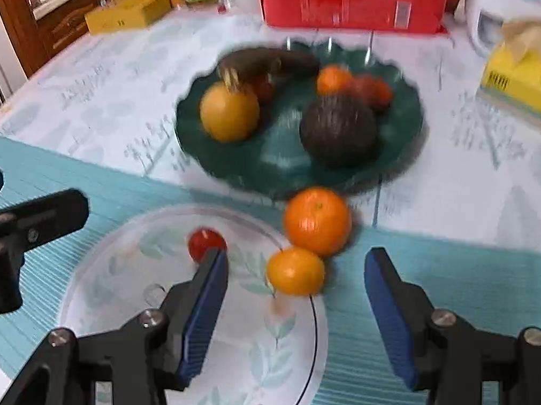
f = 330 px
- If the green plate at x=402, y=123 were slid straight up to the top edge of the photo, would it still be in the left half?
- No.
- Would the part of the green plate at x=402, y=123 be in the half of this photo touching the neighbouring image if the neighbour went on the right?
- Yes.
